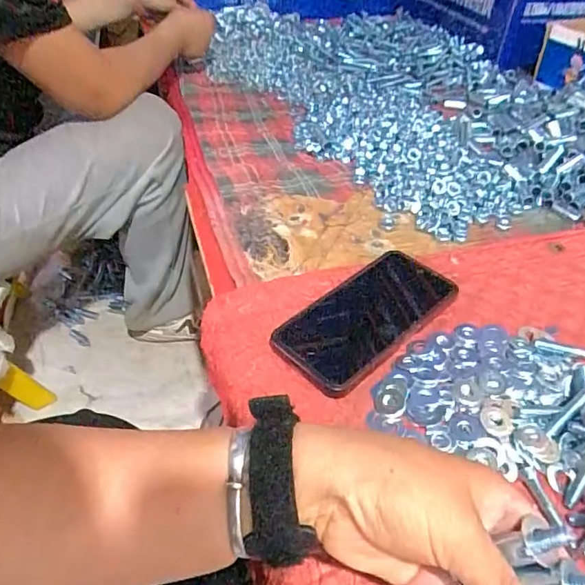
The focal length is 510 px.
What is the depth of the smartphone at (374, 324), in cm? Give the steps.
Opposite edges: (299, 370), (422, 263)
Real size across the line of sight ≈ 14.1 cm
Size in the image = √((422 − 299)² + (370 − 263)²) = 163 px
Depth = focal length × real size ÷ size in the image = 510 × 14.1 ÷ 163 = 44.1 cm
